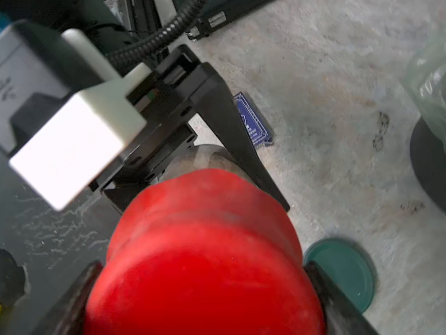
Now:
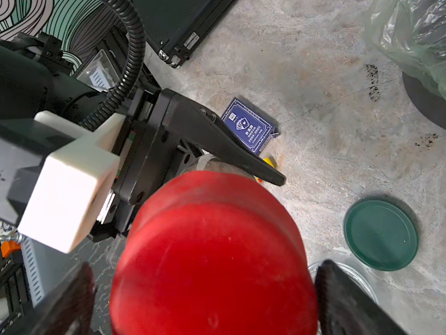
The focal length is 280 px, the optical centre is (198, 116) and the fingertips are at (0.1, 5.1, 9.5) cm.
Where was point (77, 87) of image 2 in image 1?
[102, 13]
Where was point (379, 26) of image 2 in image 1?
[423, 73]
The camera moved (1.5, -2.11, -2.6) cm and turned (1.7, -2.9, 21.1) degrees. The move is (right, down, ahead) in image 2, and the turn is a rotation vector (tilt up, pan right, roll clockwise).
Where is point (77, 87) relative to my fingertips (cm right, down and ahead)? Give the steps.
Match in image 1: (102, 13)
Lens distortion: small, but non-square pixels can throw off triangulation
Depth by eye ~ 21.3 cm
Right of the camera ~ -9.2 cm
Down from the camera ~ -2.0 cm
From the fingertips = (right, down, depth) - fingertips = (-9.2, -2.0, 21.3) - (0.1, 5.1, 9.5) = (-9.3, -7.1, 11.8) cm
Would the fingertips close on that exact spot? no
